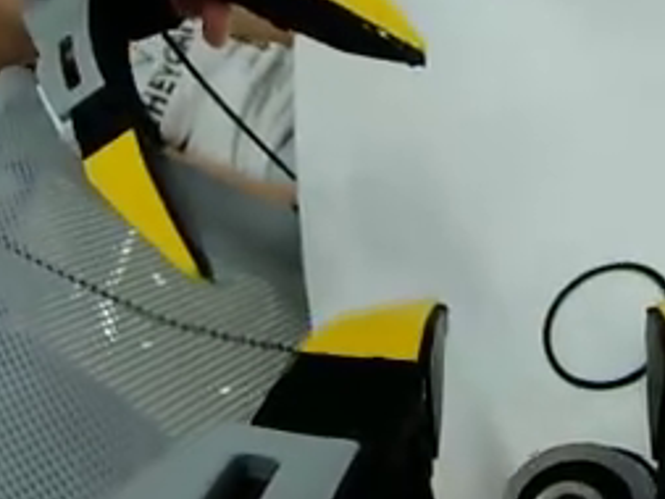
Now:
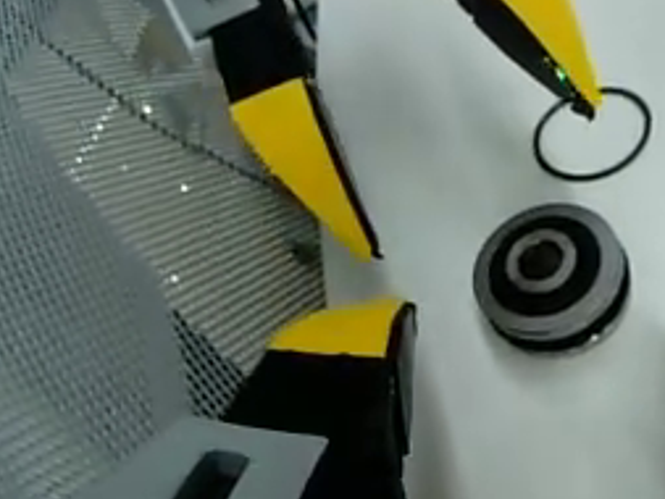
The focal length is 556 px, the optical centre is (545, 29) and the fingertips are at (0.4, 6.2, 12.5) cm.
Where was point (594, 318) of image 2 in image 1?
out of view
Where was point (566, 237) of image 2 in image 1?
[592, 490]
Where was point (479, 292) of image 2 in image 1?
out of view
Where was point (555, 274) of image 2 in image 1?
out of view
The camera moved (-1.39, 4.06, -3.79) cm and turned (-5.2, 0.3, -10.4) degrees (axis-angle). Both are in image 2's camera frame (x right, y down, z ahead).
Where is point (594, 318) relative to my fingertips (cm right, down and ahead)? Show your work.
Match in image 1: out of view, so can't triangulate
Estimated depth ≈ 12.5 cm
Right of the camera ≈ 1.2 cm
Down from the camera ≈ 7.2 cm
From the fingertips = (right, down, depth) − fingertips = (1.2, 7.2, 12.5) − (0.4, 6.2, 12.5) = (0.8, 1.0, 0.0) cm
Would closing now pinch that exact spot? maybe
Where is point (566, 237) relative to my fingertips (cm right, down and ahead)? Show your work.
Match in image 1: (592, 490)
Lens distortion: too large to triangulate
Estimated depth ≈ 14.3 cm
Right of the camera ≈ 0.6 cm
Down from the camera ≈ 5.6 cm
From the fingertips = (right, down, depth) − fingertips = (0.6, 5.6, 14.3) − (0.4, 6.2, 12.5) = (0.2, -0.6, 1.8) cm
Would closing now pinch that exact spot? no
